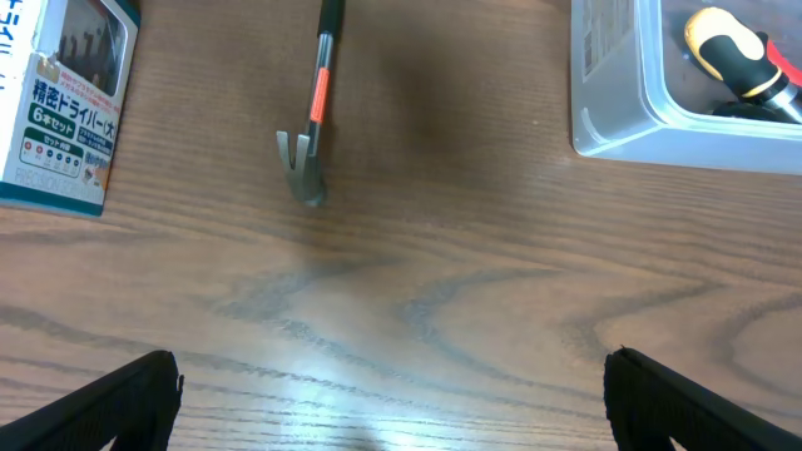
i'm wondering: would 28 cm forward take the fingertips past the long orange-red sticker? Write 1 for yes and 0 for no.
1
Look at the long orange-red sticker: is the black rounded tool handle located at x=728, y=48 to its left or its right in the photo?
right
